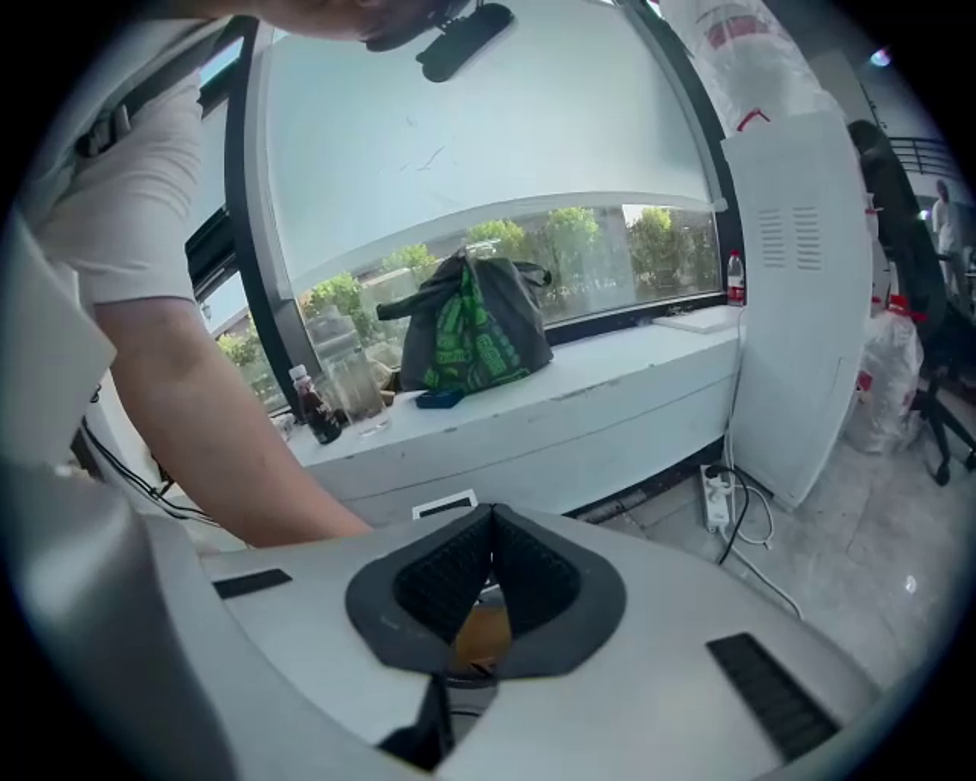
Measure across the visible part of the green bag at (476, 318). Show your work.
Real size: about 30.1 cm
Endpoints: (402, 345), (536, 298)
Size in the image = sqrt((536 - 402)^2 + (345 - 298)^2) = 142 px
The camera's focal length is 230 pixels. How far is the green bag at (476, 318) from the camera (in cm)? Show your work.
Depth = focal length * real size / size in the image = 230 * 30.1 / 142 = 48.8 cm
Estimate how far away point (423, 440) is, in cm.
36.6
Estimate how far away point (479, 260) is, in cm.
44.3
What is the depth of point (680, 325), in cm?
54.7
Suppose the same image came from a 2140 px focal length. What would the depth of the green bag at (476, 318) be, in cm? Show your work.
Depth = focal length * real size / size in the image = 2140 * 30.1 / 142 = 453.6 cm
